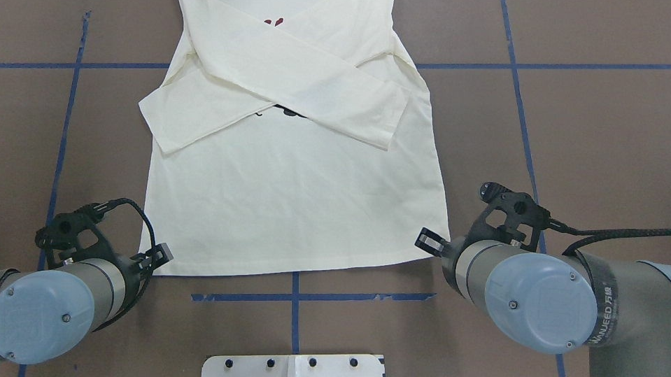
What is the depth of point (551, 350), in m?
0.390
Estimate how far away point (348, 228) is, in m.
0.788
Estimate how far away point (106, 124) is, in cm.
85.4
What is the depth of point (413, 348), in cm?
73.5
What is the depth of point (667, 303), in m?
0.410
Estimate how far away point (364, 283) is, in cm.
76.5
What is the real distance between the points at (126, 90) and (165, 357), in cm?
44.9
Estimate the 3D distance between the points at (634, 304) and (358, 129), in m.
0.498
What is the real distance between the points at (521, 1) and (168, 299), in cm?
82.8
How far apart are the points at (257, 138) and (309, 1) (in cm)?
29.1
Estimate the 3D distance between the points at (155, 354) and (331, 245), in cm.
30.7
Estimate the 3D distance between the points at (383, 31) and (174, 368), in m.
0.656
